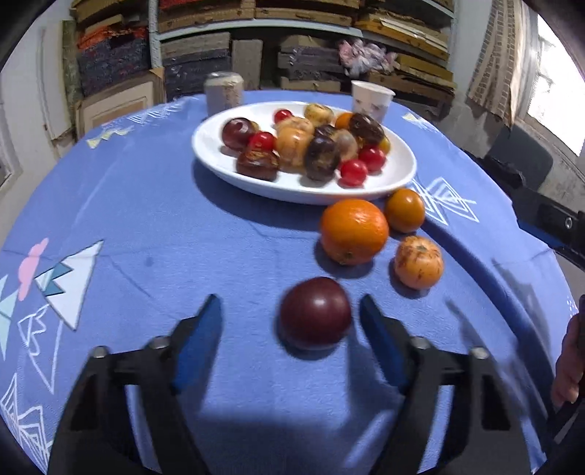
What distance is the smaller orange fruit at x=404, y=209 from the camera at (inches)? Roughly 6.4 inches.
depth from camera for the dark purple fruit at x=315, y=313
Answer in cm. It's about 9.7 centimetres away.
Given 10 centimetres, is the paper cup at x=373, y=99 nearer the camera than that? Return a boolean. False
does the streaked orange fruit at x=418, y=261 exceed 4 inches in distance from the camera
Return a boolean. True
